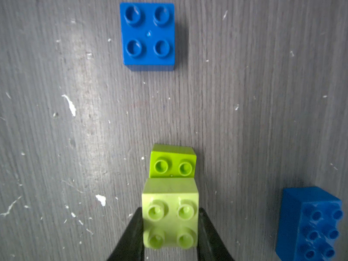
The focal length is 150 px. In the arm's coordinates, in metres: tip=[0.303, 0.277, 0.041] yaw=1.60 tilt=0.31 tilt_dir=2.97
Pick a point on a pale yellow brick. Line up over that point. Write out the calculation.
Pale yellow brick: at (169, 191)
Spot straight below the gripper: (176, 215)
Error right in the image ≈ -0.004 m
Error up in the image ≈ 0.021 m
Image right, in the arm's axes = (cos(yaw), sin(yaw)) = (cos(1.60), sin(1.60)) = (-0.029, 1.000)
Image up, in the arm's axes = (-sin(yaw), cos(yaw)) = (-1.000, -0.029)
Move = error right × image right + error up × image up = -0.004 × (-0.029, 1.000) + 0.021 × (-1.000, -0.029) = (-0.021, -0.005) m
New position = tip + move = (0.303, 0.277) + (-0.021, -0.005) = (0.282, 0.272) m
Distance to move = √((-0.021)² + (-0.005)²) = 0.022 m
Lined up to begin with (within 0.02 m)? 0.022 ≥ 0.02, so no
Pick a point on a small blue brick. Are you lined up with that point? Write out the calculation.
Small blue brick: at (148, 34)
Spot straight below the gripper: (176, 215)
Error right in the image ≈ -0.016 m
Error up in the image ≈ 0.104 m
Image right, in the arm's axes = (cos(yaw), sin(yaw)) = (cos(1.60), sin(1.60)) = (-0.029, 1.000)
Image up, in the arm's axes = (-sin(yaw), cos(yaw)) = (-1.000, -0.029)
Move = error right × image right + error up × image up = -0.016 × (-0.029, 1.000) + 0.104 × (-1.000, -0.029) = (-0.104, -0.019) m
New position = tip + move = (0.303, 0.277) + (-0.104, -0.019) = (0.199, 0.258) m
Distance to move = √((-0.104)² + (-0.019)²) = 0.106 m
Lined up (within 0.02 m)? 0.106 ≥ 0.02, so no
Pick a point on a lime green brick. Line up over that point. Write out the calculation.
Lime green brick: at (171, 162)
Spot straight below the gripper: (176, 215)
Error right in the image ≈ -0.003 m
Error up in the image ≈ 0.030 m
Image right, in the arm's axes = (cos(yaw), sin(yaw)) = (cos(1.60), sin(1.60)) = (-0.029, 1.000)
Image up, in the arm's axes = (-sin(yaw), cos(yaw)) = (-1.000, -0.029)
Move = error right × image right + error up × image up = -0.003 × (-0.029, 1.000) + 0.030 × (-1.000, -0.029) = (-0.030, -0.004) m
New position = tip + move = (0.303, 0.277) + (-0.030, -0.004) = (0.273, 0.273) m
Distance to move = √((-0.030)² + (-0.004)²) = 0.030 m
Lined up to begin with (within 0.02 m)? 0.030 ≥ 0.02, so no
